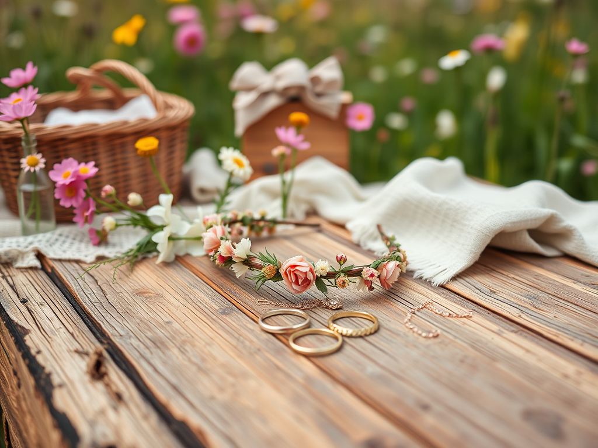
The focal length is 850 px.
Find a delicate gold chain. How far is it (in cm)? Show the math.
Location: (305, 303)
Edges: (257, 303), (342, 304)
Apparent span = sqrt((342 - 257)**2 + (304 - 303)**2) = 85 px
True span ~ 9.1 cm
Depth = focal length * true span / apparent span = 850 * 9.1 / 85 = 91.0 cm
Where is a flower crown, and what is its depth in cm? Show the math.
Location: (295, 266)
Edges: (203, 241), (397, 276)
Apparent span = sqrt((397 - 203)**2 + (276 - 241)**2) = 197 px
True span ~ 21.6 cm
Depth = focal length * true span / apparent span = 850 * 21.6 / 197 = 93.2 cm
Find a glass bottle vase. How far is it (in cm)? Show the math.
Location: (34, 195)
Edges: (27, 135), (40, 232)
Apparent span = sqrt((40 - 27)**2 + (232 - 135)**2) = 98 px
True span ~ 12.5 cm
Depth = focal length * true span / apparent span = 850 * 12.5 / 98 = 108.4 cm
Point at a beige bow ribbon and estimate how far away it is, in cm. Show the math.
Location: (285, 90)
Edges: (235, 97), (343, 80)
Apparent span = sqrt((343 - 235)**2 + (97 - 80)**2) = 109 px
True span ~ 16.8 cm
Depth = focal length * true span / apparent span = 850 * 16.8 / 109 = 131.0 cm
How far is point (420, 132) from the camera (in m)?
1.57
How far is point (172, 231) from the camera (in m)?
1.04
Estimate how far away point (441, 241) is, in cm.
104.2
